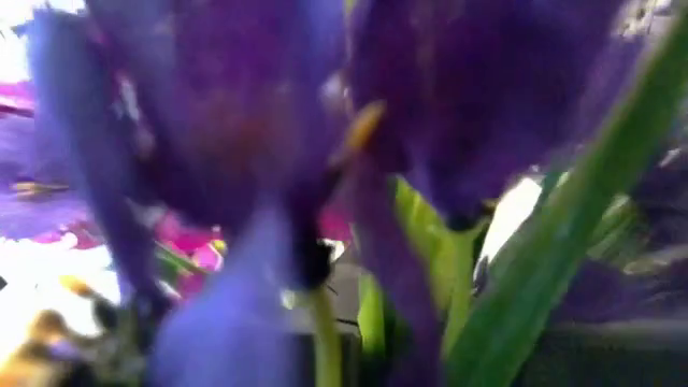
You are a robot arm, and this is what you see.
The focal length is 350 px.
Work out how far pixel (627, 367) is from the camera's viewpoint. 3.7 centimetres
